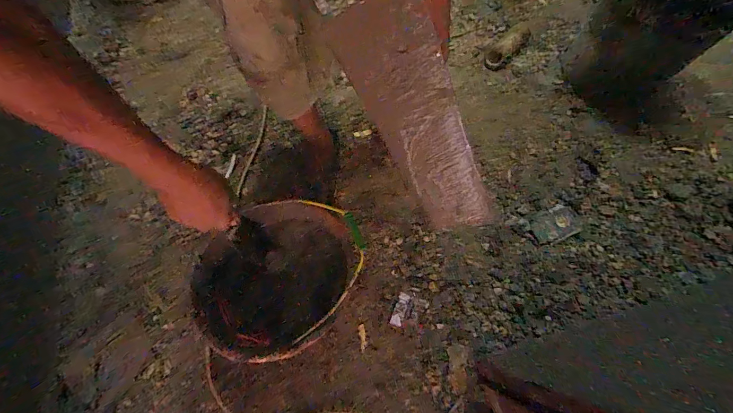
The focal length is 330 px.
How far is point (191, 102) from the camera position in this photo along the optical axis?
1034 mm

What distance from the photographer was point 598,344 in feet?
2.398

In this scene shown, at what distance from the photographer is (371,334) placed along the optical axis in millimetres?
775

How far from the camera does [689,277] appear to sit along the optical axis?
74.3cm

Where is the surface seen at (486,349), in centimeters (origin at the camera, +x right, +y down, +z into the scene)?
(26.3, 31.4, 73.1)

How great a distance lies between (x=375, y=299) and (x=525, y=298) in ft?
1.162

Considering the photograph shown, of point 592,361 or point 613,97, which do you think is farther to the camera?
point 613,97

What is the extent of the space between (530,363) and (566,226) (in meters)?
0.351

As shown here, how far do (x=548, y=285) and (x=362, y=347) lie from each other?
0.467 meters

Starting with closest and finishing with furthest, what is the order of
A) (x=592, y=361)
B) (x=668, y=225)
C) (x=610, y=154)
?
(x=592, y=361), (x=668, y=225), (x=610, y=154)

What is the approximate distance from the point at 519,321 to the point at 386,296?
1.016 feet

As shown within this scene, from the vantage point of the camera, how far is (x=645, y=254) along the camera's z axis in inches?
31.58

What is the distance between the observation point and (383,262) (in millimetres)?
834

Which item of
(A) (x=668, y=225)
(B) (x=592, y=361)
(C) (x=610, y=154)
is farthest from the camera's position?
(C) (x=610, y=154)

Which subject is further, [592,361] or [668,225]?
[668,225]

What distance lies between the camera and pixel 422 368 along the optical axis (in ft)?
2.416

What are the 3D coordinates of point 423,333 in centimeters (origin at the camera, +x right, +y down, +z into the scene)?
(13.0, 28.9, 75.8)

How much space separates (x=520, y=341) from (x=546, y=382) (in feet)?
0.291

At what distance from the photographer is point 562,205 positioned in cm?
87.2

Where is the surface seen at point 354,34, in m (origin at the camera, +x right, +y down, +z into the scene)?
(-0.035, -0.476, 0.921)

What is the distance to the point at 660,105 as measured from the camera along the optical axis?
2.861 feet

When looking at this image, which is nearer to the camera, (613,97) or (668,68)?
(668,68)

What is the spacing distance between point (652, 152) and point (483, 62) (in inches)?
20.35
